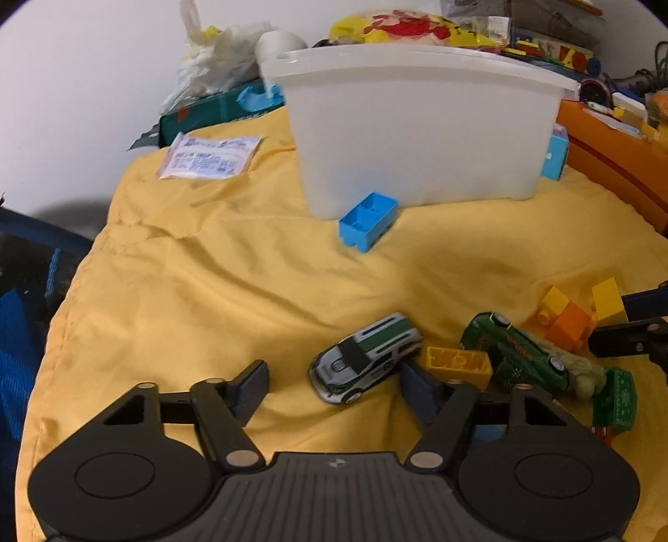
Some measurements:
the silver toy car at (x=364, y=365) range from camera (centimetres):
14.0
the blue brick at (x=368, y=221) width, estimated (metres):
0.030
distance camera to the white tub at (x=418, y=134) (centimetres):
20.4
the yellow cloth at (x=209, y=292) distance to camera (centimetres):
19.6
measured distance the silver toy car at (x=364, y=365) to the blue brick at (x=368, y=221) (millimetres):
121
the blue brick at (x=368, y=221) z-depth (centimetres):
22.4
